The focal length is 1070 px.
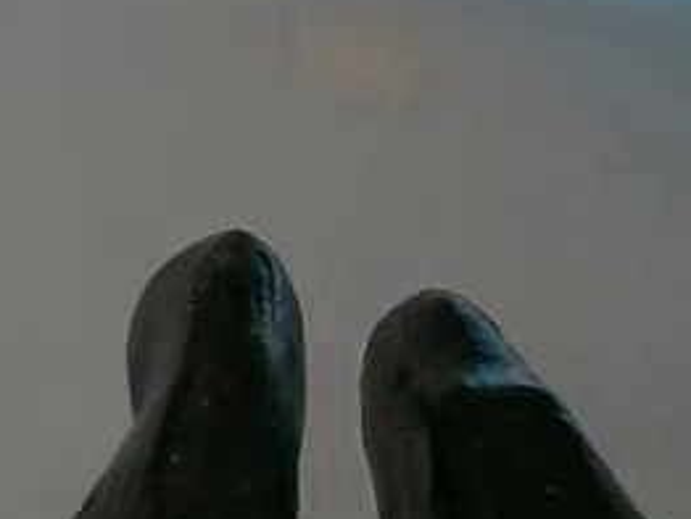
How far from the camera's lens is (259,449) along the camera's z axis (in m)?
0.07

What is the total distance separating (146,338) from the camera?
3.66 inches

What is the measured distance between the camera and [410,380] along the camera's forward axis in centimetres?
8.1

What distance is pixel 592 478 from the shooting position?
71mm

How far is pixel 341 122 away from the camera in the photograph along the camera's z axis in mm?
307

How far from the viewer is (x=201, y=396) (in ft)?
0.25

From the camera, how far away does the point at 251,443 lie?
0.07 m
